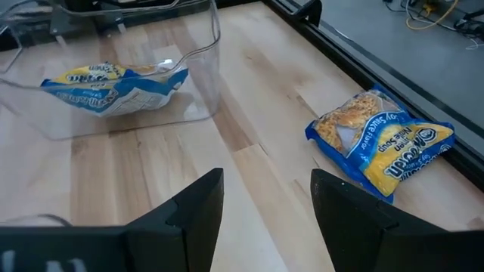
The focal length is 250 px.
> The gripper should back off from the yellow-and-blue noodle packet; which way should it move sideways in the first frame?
left
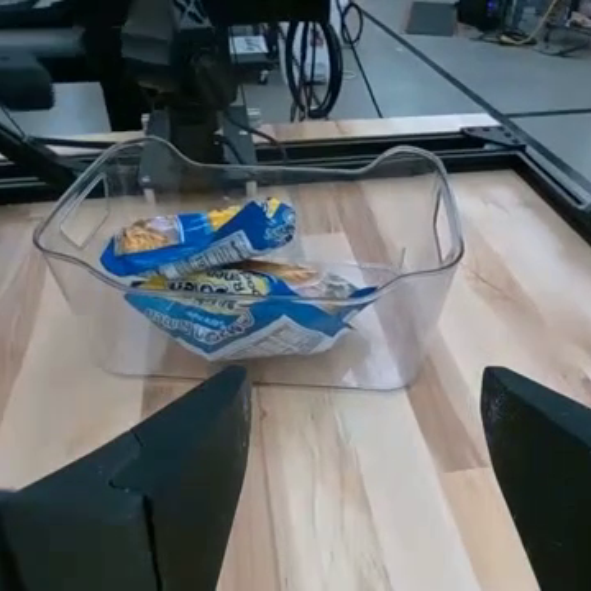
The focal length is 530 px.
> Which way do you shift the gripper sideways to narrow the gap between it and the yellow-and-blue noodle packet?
left
